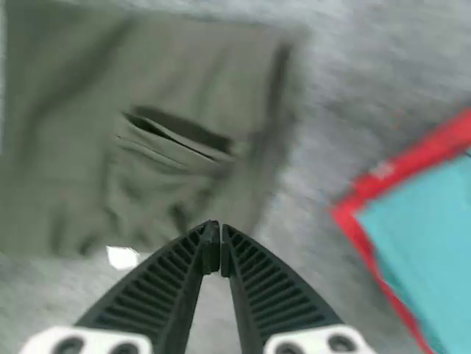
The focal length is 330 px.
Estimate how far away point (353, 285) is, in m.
0.240
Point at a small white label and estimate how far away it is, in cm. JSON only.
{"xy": [121, 256], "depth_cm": 23.5}
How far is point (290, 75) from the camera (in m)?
0.226
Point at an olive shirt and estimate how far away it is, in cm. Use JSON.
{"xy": [110, 147], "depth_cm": 21.8}
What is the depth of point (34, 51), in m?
0.212
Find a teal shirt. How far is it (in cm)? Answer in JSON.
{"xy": [420, 250], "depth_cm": 18.2}
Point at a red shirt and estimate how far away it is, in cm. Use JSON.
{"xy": [383, 178], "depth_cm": 20.5}
